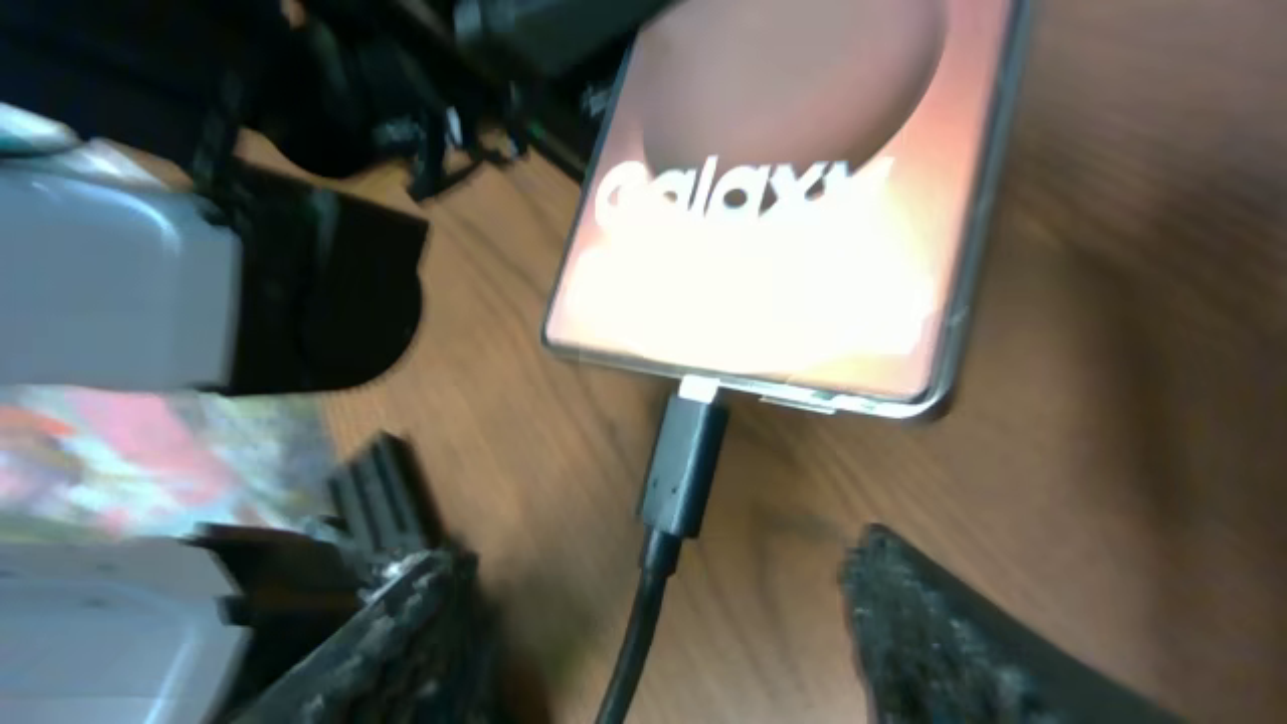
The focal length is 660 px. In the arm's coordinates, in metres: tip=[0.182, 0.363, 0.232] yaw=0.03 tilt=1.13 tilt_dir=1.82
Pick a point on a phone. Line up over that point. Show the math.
Phone: at (771, 270)
Spot straight below the gripper: (662, 616)
Gap right in the image ≈ 0.029 m
Gap up in the image ≈ 0.043 m
Image right, in the arm's axes = (cos(yaw), sin(yaw)) = (cos(0.03), sin(0.03)) = (1.000, 0.030)
Image up, in the arm's axes = (-sin(yaw), cos(yaw)) = (-0.030, 1.000)
Move = gap right * image right + gap up * image up = 0.029 * (1.000, 0.030) + 0.043 * (-0.030, 1.000) = (0.028, 0.044) m
New position = tip + move = (0.182, 0.363) + (0.028, 0.044) = (0.210, 0.407) m
Distance to move = sqrt(0.028^2 + 0.044^2) = 0.052 m
Lined up before moving (within 0.02 m)? 0.052 >= 0.02, so no
